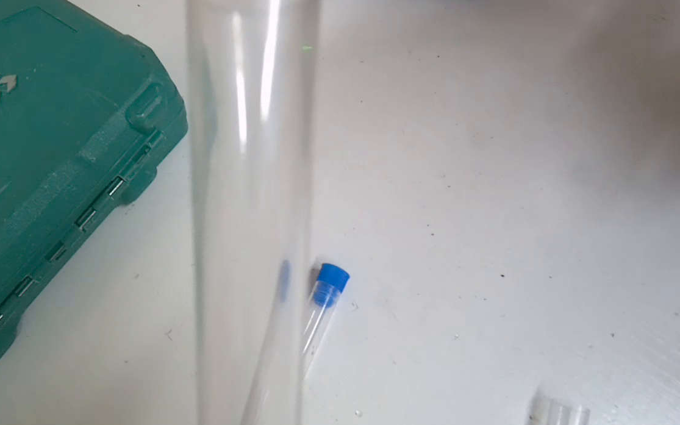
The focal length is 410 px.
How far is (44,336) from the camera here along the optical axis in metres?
0.204

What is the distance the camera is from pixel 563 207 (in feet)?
0.867

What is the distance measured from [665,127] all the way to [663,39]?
0.208 feet

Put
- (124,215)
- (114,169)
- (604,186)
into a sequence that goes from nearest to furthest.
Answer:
(114,169)
(124,215)
(604,186)

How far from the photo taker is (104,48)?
0.230 m

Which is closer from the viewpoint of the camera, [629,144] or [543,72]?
[629,144]

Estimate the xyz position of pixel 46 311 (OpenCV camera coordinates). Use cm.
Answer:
(-17.6, 5.5, 21.1)

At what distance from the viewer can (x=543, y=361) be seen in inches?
8.85

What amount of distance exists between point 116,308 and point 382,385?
15.5 centimetres

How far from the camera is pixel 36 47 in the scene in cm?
22.9

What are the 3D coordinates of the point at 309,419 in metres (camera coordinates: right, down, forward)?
(-0.016, 0.099, 0.200)

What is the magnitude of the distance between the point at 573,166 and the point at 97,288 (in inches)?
11.37

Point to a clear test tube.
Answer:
[251, 213]

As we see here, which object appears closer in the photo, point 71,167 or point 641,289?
point 71,167

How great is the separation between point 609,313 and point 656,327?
0.067 ft

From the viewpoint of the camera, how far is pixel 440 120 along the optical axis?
0.939 feet

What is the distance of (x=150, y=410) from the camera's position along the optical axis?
194 mm

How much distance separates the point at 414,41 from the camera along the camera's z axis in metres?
0.316
